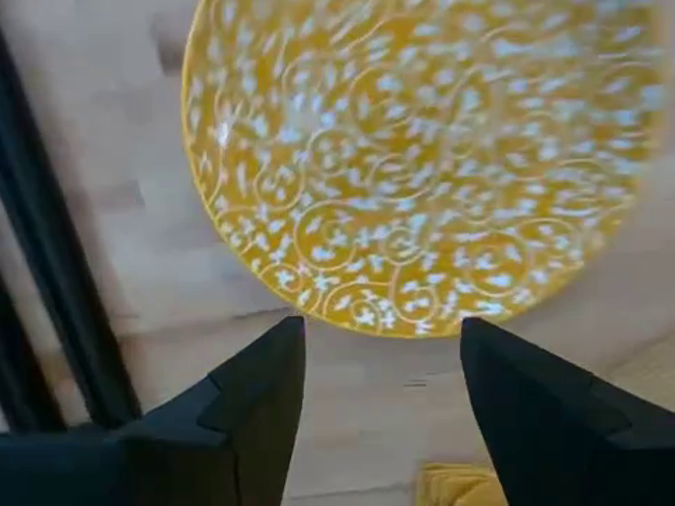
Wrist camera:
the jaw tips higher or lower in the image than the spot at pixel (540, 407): higher
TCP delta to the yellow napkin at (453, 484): right 0.06 metres; down 0.17 metres; forward 0.12 metres
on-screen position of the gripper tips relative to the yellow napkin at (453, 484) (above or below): above
